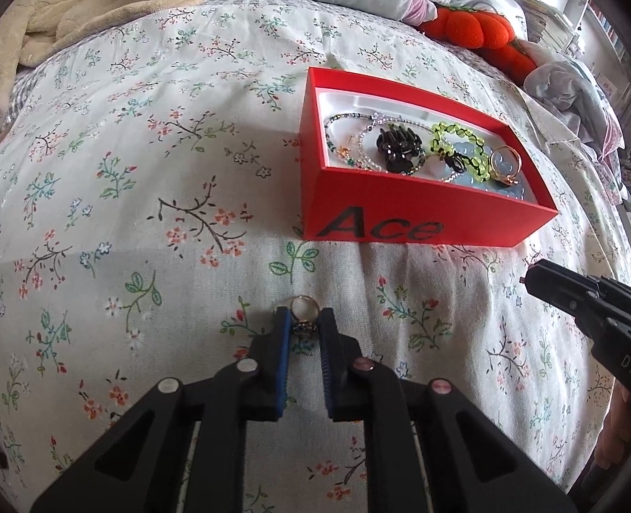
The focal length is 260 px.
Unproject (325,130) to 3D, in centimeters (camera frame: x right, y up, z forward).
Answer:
(0.6, 6.9, 12.8)

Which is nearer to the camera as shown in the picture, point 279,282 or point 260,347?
point 260,347

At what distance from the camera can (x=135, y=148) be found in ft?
0.462

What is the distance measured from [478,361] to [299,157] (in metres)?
0.176

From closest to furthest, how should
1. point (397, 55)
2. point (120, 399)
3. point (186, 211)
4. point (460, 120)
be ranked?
point (120, 399)
point (186, 211)
point (460, 120)
point (397, 55)

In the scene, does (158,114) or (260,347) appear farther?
(158,114)

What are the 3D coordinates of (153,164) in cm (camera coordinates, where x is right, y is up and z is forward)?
(-10.7, 6.1, 13.8)

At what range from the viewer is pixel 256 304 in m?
0.120

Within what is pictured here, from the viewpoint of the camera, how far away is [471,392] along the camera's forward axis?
113mm

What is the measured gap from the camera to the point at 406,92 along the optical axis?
14.2 cm

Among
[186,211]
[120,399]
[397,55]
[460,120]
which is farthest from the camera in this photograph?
[397,55]

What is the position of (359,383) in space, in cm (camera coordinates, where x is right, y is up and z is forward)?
(1.4, -4.0, 7.4)

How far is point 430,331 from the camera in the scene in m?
0.130

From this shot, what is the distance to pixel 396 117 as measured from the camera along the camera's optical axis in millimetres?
148

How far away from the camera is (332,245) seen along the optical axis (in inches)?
5.65

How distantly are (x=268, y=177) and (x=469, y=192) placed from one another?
115 mm

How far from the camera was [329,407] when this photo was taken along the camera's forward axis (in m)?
0.070

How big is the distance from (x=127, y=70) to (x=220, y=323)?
1.204ft

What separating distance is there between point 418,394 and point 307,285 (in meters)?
0.077

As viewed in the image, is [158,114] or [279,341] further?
[158,114]

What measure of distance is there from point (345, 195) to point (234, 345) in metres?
0.084

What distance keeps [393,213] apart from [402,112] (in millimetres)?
86

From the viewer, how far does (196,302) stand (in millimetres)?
113
